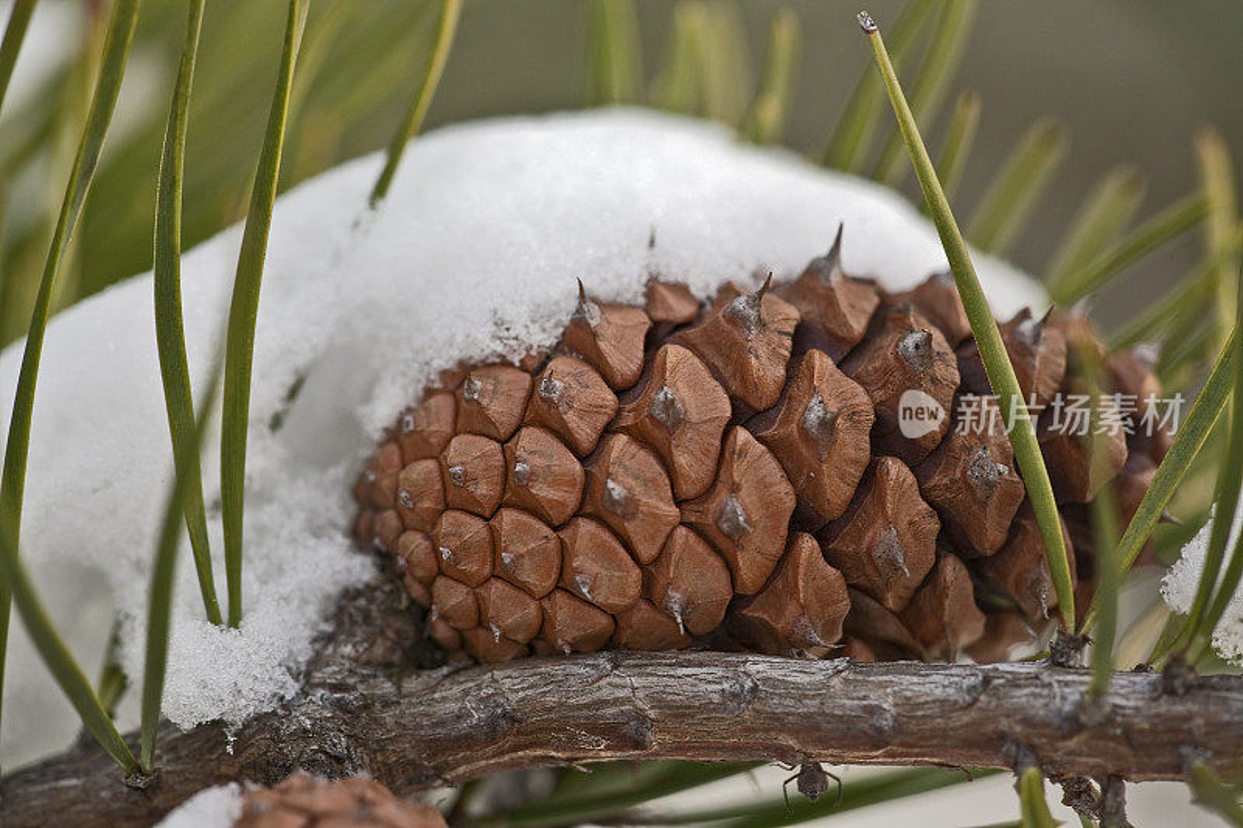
Relative to the camera, the green pine needle at [985, 339] sits at a depth of 8.9 cm.
The width across the pine cone behind snow at [740, 480] works out to 2.3 cm.
At its longest, the green pine needle at [985, 339] measures roughly 3.7 cm.
